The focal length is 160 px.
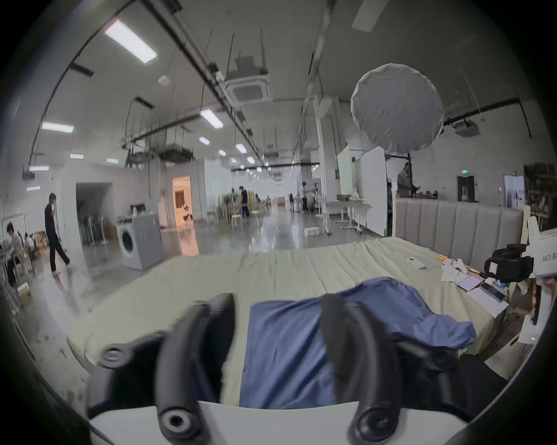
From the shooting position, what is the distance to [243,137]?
636.4cm

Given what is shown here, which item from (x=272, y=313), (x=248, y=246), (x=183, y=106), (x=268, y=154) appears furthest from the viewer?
(x=268, y=154)

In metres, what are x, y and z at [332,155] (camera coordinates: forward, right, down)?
(5.752, 2.023, -2.598)

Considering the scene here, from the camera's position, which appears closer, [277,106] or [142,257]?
[142,257]

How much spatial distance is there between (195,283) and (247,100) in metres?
3.936

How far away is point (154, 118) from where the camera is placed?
455.1cm

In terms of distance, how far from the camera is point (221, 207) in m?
6.590

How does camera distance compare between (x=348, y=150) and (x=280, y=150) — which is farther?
(x=280, y=150)

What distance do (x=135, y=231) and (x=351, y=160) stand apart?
485.0 cm

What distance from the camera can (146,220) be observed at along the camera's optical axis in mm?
2047

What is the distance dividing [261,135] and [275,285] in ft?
27.224

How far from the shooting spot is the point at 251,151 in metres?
7.486

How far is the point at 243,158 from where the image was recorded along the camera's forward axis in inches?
297.29

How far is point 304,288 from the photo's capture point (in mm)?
694

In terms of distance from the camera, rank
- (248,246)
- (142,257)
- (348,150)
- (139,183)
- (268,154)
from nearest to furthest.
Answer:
(142,257)
(248,246)
(348,150)
(139,183)
(268,154)

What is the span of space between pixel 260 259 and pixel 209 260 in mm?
383

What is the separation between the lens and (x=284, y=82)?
4.382m

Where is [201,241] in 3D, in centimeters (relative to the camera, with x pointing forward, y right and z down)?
(386.2, -193.9, 46.7)

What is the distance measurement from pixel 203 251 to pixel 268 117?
21.877 ft

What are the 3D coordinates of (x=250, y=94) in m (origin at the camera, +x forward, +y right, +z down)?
(2.880, -0.621, -2.829)

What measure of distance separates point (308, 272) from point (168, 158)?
7508 millimetres

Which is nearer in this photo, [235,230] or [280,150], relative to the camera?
[235,230]

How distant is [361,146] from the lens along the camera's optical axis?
5.865m
